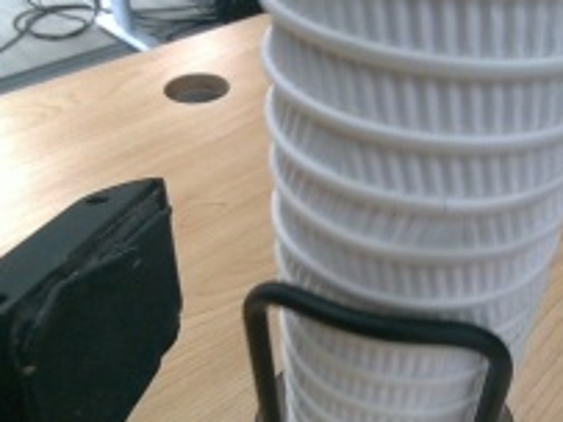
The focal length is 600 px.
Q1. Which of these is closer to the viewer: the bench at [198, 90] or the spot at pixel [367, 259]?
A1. The spot at pixel [367, 259]

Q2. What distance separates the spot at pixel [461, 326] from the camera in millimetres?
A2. 133 mm

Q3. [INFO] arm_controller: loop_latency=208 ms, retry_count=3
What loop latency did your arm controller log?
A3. 208 ms

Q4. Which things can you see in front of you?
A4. White ribbed stack, black wire frame, wooden surface, dark gripper part, cables

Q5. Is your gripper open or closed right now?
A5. It looks open

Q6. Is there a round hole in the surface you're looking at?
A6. Yes, there is a round hole in the wooden surface.

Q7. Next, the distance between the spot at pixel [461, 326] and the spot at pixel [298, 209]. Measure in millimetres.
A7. 46 mm

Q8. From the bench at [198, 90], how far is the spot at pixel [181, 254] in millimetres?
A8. 187 mm

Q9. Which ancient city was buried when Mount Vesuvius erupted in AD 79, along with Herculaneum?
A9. Pompeii

